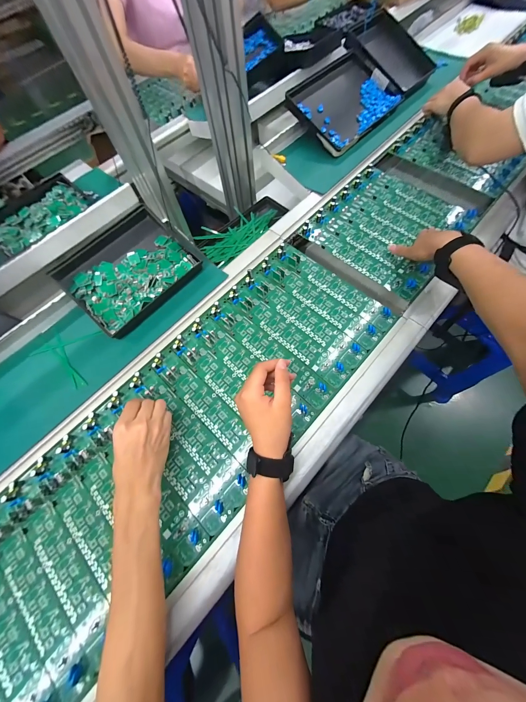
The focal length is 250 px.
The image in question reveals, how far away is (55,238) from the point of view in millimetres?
554

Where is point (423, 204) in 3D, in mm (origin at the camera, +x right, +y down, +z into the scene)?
(370, -339, 571)

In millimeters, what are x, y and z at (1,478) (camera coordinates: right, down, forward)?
(-414, 202, 392)

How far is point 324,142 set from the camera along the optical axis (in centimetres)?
62.5

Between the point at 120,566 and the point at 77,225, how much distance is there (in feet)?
2.16

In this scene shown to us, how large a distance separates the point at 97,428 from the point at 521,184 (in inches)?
40.22

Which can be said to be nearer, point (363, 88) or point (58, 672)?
point (58, 672)

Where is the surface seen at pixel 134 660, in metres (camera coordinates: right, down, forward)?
(-0.128, 0.310, 0.247)

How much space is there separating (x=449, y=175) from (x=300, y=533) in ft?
2.85

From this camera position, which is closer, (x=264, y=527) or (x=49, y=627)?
(x=264, y=527)

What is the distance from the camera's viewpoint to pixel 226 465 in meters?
0.39

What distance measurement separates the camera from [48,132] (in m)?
0.80

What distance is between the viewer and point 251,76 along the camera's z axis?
72.7 cm

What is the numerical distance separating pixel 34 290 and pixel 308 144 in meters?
0.78

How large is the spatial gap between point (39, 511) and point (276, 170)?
2.691ft

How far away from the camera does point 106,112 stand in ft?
1.36

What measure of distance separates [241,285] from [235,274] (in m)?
0.03

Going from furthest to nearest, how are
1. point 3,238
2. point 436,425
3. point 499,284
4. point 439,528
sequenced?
point 436,425 → point 3,238 → point 439,528 → point 499,284

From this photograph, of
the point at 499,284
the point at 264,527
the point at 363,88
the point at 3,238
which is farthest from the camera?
the point at 363,88

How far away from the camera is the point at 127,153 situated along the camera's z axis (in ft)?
1.58

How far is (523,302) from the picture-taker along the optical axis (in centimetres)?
29.9

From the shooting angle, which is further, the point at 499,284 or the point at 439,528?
the point at 439,528

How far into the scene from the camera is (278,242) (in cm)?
53.6
